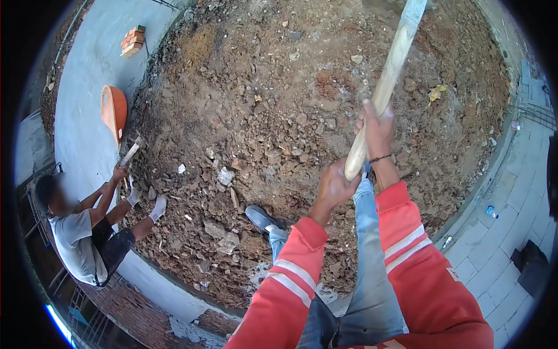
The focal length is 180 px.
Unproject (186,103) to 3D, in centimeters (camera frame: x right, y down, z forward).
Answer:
(-58.5, -41.9, 83.5)

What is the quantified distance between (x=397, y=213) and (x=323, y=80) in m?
0.733

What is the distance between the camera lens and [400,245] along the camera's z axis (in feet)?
0.877

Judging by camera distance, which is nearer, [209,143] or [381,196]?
[381,196]

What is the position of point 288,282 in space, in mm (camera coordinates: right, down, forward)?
(-1, 189, 278)

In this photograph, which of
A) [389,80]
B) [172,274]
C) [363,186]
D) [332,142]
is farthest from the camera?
[172,274]

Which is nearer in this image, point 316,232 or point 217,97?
point 316,232

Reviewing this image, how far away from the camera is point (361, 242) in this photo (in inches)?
22.69

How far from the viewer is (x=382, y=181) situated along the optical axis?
12.28 inches

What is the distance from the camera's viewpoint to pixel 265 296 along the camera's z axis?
0.247 metres

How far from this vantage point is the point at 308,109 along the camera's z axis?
0.814m

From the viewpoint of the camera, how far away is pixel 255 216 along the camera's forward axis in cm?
102.5

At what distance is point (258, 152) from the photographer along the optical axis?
2.896 feet

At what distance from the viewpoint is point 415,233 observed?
0.844ft

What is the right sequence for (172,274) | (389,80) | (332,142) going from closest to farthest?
(389,80), (332,142), (172,274)

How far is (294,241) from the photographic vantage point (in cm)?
34.8

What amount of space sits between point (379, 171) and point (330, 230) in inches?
33.98

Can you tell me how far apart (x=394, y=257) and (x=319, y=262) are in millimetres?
154

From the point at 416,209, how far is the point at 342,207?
2.505 feet

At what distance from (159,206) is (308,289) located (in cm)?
123.3

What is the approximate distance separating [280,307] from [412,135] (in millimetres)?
1040

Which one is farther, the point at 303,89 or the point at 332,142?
the point at 332,142

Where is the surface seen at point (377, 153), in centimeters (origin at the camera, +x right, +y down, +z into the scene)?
(16.8, -4.3, 30.8)
